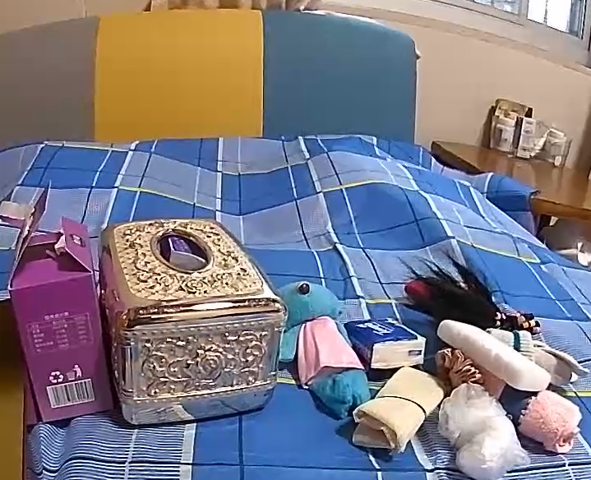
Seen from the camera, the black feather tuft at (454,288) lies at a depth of 468 mm.
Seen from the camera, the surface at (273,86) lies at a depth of 1140 mm.
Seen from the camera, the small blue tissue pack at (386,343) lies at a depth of 430 mm.
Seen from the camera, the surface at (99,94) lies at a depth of 1069 mm.
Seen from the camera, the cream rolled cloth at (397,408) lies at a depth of 357 mm.
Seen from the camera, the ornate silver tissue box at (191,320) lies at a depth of 323 mm.
